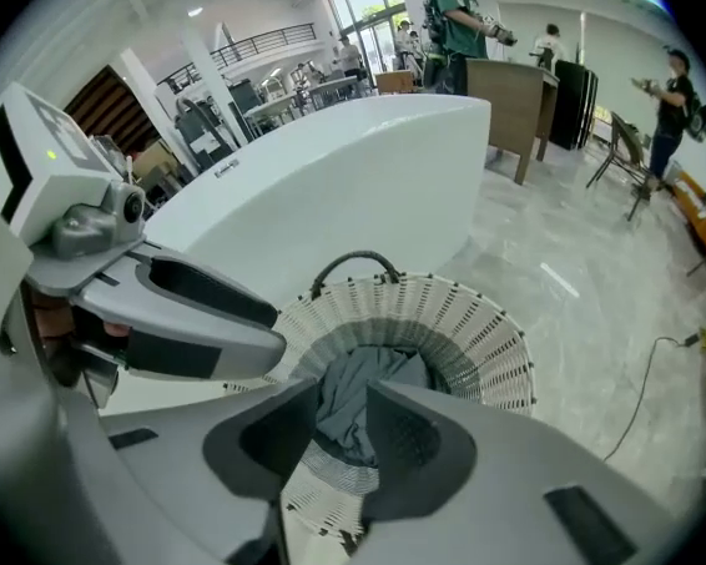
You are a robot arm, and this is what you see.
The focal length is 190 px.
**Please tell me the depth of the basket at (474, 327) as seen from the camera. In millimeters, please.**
273

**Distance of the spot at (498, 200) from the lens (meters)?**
0.891

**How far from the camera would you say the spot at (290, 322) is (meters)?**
0.311

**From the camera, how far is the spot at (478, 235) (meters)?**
0.784

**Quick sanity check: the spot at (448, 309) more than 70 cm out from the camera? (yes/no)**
No

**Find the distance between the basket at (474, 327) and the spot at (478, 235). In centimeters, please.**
70.5

